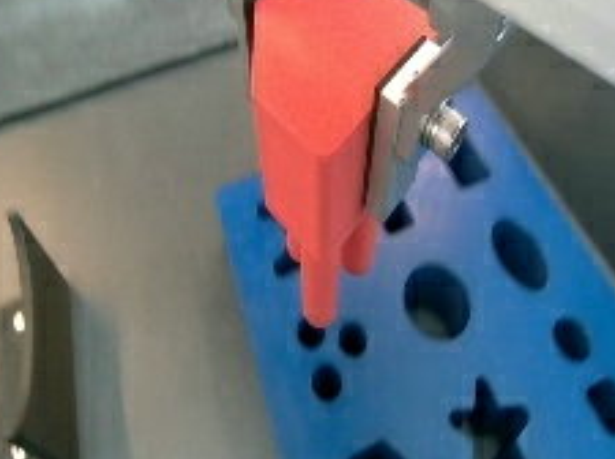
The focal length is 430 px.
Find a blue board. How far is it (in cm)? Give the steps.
Location: (490, 378)
Opposite edges: (270, 412), (607, 274)
Size in the image = sqrt((607 - 270)^2 + (412 - 274)^2) = 364 px
True size: about 22.7 cm
Distance from the camera = focal length * true size / size in the image = 430 * 22.7 / 364 = 26.8 cm
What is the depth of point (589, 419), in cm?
23.7
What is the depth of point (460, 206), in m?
0.306
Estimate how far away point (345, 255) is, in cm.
17.9
